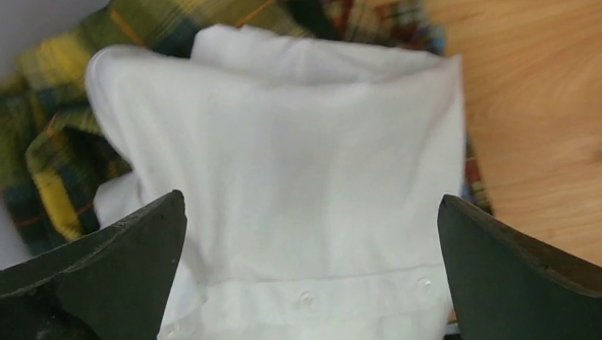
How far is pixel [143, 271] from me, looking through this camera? 11.3 centimeters
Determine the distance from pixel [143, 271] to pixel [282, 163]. 16.0 centimeters
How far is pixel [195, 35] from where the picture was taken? 29.0 centimeters
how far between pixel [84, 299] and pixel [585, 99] 38.1 centimeters
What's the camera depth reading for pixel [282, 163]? 26.7 centimeters
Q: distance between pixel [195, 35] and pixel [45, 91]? 10.4 centimeters
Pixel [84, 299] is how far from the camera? 8.5 centimeters
